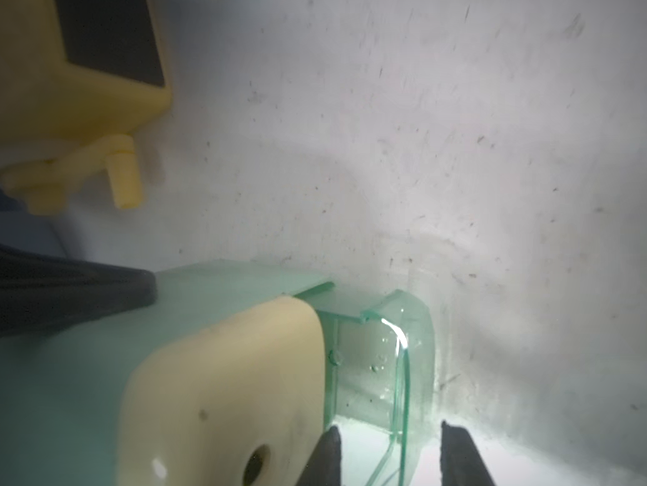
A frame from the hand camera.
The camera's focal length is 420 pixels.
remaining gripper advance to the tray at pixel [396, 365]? Along the gripper's pointing direction, the tray at pixel [396, 365] lies ahead of the fingertips by 3.8 centimetres.
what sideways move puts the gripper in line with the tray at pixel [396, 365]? Measured left/right from the fingertips, the tray at pixel [396, 365] sits 0.6 centimetres to the right.
